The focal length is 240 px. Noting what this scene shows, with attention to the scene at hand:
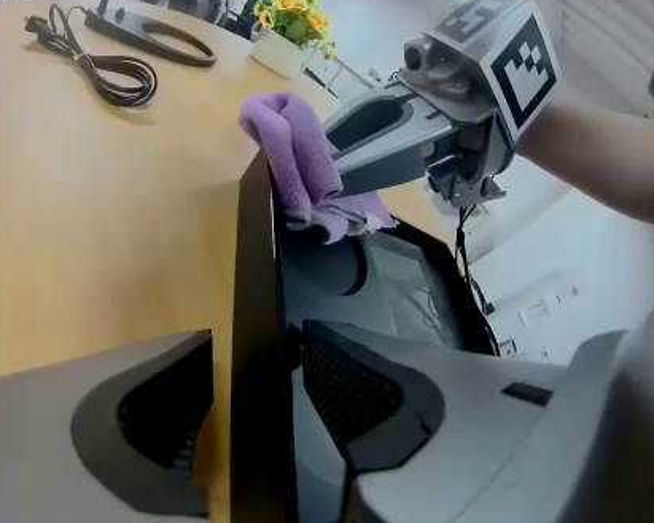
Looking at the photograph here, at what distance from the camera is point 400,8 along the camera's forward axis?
8.899ft

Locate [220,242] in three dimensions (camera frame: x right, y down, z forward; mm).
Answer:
(-67, -10, 144)

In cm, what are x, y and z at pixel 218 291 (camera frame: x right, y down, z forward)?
(-6.0, 1.9, 12.9)

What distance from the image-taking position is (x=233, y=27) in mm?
1562

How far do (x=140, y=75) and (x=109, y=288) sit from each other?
19.1 centimetres

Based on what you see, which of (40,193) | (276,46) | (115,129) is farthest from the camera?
(276,46)

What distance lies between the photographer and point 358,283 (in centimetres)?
17.9

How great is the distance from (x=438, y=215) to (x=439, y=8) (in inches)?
171.15

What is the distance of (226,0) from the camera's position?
42.38 inches

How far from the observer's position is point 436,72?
0.133 m

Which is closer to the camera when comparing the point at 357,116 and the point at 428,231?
the point at 357,116

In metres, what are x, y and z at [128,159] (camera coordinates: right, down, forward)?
(-0.131, -0.064, 0.115)

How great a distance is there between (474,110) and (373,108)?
79 mm

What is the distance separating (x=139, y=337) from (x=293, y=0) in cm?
61.1

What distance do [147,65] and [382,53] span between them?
4465 millimetres

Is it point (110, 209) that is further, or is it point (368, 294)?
point (368, 294)

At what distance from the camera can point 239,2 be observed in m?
1.385

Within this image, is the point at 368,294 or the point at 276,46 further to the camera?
the point at 276,46

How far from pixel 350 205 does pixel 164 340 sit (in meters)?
0.142

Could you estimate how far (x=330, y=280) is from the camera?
16.6cm

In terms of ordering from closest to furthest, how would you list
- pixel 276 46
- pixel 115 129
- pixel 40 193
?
pixel 40 193 → pixel 115 129 → pixel 276 46

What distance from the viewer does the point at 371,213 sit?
18.8 cm

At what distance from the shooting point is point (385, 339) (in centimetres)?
10.0
